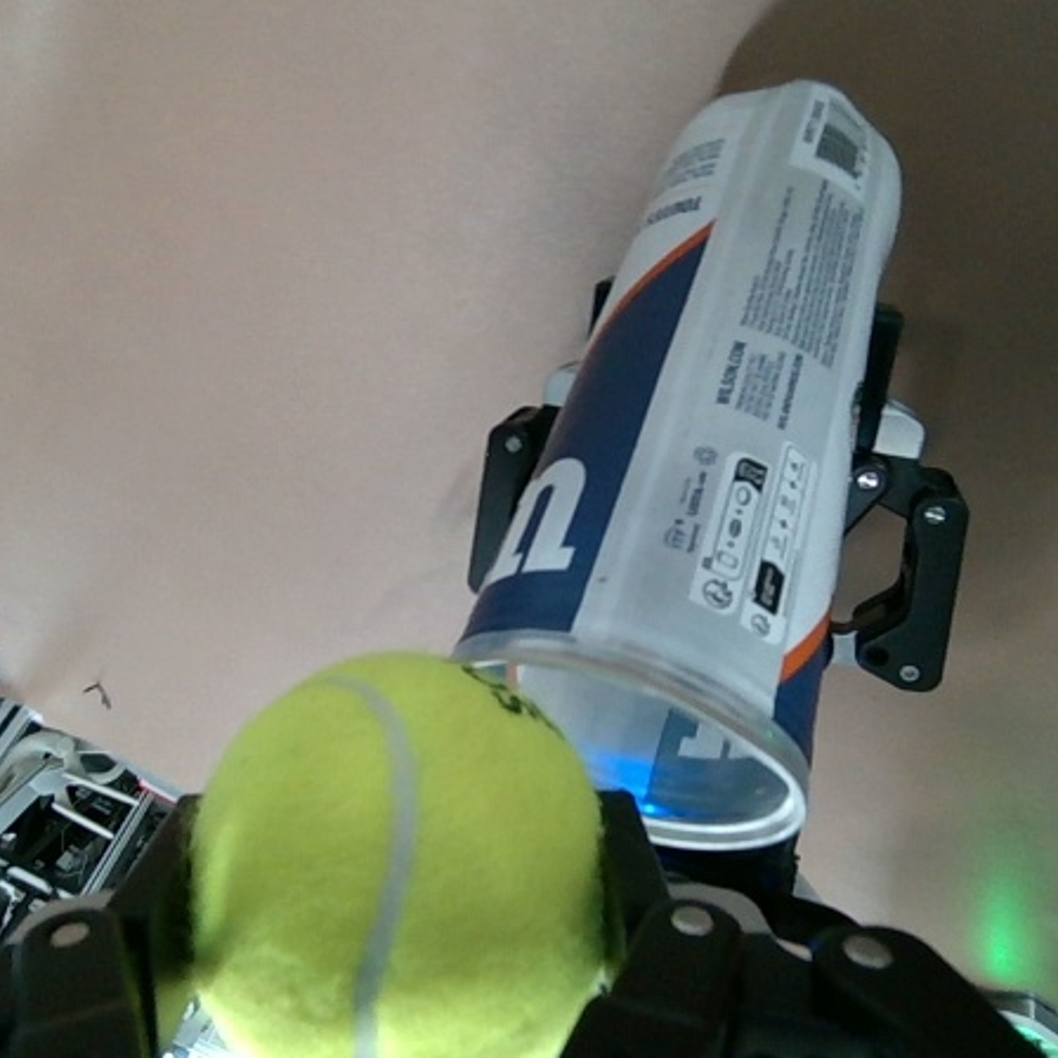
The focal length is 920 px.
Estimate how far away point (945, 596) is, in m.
0.261
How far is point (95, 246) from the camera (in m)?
0.459
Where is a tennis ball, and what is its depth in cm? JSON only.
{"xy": [400, 879], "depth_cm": 11.0}
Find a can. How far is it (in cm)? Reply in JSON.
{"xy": [657, 591], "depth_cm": 17.2}
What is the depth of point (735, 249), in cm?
21.9
